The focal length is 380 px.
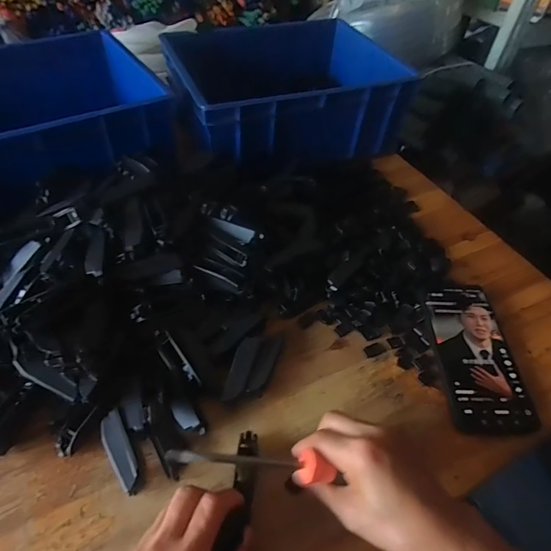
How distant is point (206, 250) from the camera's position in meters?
0.405

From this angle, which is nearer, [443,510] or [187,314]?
[443,510]

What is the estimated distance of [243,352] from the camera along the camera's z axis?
1.231ft

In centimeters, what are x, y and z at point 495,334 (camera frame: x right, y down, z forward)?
(23.4, 6.3, 40.7)

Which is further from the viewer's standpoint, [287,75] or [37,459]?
[287,75]

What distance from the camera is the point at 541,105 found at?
3.331 ft

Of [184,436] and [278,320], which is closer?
[184,436]

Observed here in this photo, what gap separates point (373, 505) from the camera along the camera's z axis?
0.826 feet

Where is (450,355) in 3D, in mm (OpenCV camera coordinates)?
(178, 82, 389)

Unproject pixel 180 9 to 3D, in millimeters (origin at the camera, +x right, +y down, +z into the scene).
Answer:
(-396, -1103, 1585)

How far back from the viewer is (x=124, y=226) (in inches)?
15.41

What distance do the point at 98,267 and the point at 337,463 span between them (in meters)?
0.273

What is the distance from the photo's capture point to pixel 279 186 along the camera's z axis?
0.478 metres

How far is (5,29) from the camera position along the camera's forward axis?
142.3 centimetres

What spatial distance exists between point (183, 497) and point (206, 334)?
0.501 feet

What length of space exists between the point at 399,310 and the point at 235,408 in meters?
0.211

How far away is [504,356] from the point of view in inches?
15.33

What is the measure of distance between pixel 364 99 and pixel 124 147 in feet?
1.111

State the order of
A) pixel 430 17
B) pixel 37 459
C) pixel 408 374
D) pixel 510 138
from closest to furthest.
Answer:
1. pixel 37 459
2. pixel 408 374
3. pixel 430 17
4. pixel 510 138

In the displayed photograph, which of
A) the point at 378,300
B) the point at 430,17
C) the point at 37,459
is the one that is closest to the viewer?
the point at 37,459

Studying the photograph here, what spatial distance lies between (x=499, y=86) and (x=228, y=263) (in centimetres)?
74.3

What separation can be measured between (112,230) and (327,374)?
26.5cm

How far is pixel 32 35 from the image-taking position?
4.846 ft
